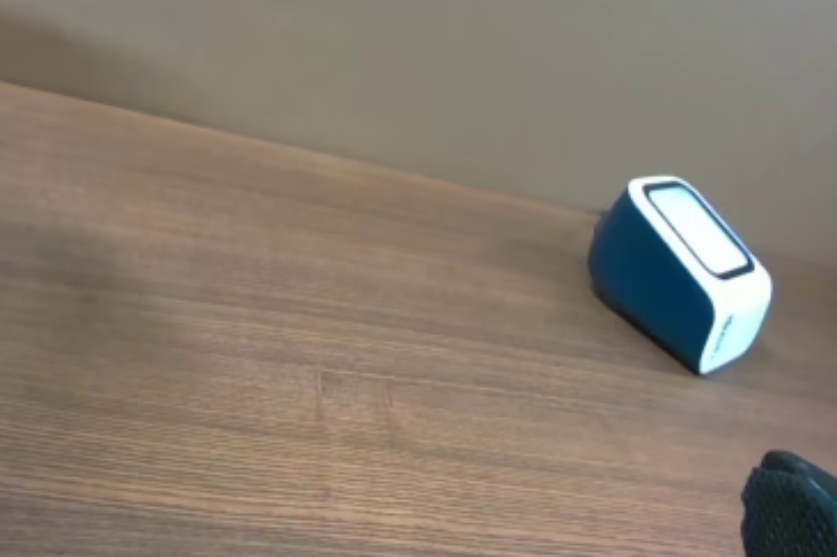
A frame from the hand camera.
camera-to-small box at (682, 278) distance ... 48.6 centimeters
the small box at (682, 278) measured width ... 13.0 centimeters
